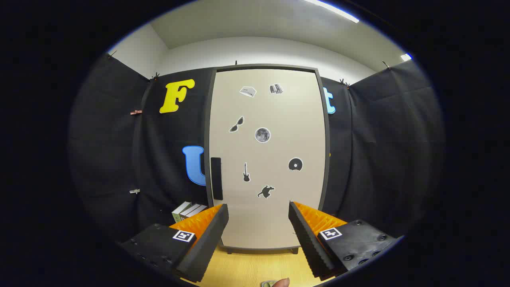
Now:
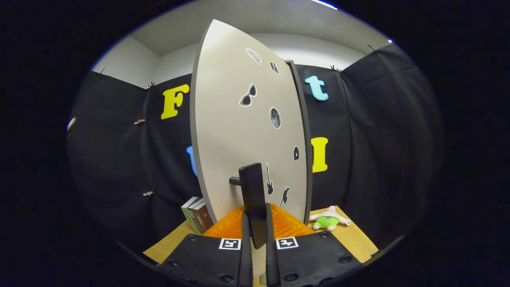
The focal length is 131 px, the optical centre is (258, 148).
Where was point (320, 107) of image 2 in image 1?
hidden
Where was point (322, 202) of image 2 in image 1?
hidden
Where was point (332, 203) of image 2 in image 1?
hidden
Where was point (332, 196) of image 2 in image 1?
hidden
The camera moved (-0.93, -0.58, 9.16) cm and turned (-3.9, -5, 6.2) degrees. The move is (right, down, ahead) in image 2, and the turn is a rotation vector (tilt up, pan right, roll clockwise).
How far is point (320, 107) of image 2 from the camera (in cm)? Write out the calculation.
Match in image 1: hidden, so can't triangulate
Depth ≈ 92.5 cm
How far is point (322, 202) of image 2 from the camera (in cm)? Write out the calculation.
Match in image 1: hidden, so can't triangulate
Depth ≈ 97.5 cm
